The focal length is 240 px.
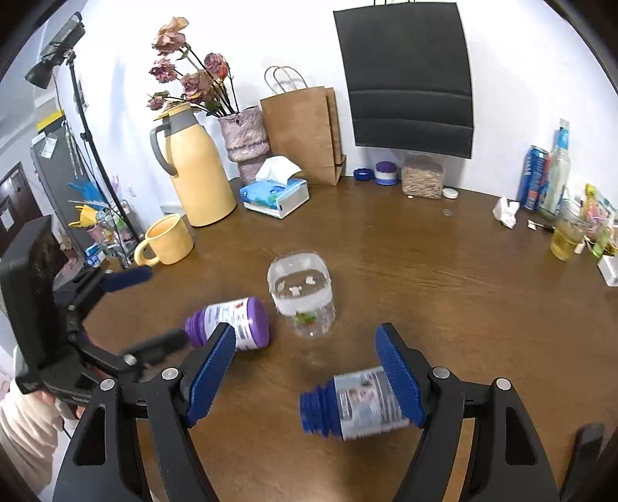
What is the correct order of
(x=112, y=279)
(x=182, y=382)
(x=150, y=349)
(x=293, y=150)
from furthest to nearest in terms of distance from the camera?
(x=293, y=150) > (x=112, y=279) > (x=150, y=349) > (x=182, y=382)

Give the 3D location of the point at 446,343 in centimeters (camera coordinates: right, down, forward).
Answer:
(17.0, 9.9, 23.9)

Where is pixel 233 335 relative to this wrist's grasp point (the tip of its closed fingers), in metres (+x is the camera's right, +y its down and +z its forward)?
(-0.038, 0.001, -0.016)

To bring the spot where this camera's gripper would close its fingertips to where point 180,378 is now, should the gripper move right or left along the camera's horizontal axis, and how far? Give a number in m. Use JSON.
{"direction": "left", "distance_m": 0.046}

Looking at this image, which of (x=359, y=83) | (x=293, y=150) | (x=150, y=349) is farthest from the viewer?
(x=293, y=150)

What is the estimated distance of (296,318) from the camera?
9.58 inches

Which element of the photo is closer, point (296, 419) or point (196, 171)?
point (296, 419)

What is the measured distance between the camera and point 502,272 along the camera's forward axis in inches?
11.42

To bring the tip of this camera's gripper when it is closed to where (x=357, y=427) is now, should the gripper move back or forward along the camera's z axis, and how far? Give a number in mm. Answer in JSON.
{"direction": "forward", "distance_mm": 25}

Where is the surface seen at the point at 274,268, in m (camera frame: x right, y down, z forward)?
(-0.034, 0.008, 0.261)

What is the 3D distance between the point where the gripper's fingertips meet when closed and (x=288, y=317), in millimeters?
117

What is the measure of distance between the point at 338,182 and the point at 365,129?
19.5cm

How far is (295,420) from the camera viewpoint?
21.0 cm

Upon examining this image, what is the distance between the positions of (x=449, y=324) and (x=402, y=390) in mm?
233

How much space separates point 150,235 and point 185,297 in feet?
0.643

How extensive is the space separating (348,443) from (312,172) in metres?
0.591

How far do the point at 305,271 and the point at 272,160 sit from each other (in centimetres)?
37.3

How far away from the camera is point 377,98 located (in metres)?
0.365

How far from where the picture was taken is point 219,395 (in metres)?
0.242

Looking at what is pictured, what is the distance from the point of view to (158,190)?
114.4cm

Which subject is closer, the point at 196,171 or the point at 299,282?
the point at 299,282

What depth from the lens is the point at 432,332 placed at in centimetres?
25.4

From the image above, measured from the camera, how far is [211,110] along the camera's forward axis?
530mm

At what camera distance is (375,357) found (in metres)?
0.249

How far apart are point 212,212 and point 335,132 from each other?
365 mm

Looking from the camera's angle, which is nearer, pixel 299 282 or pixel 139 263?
pixel 299 282

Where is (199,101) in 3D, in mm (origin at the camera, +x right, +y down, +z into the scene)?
(-267, -404, 455)
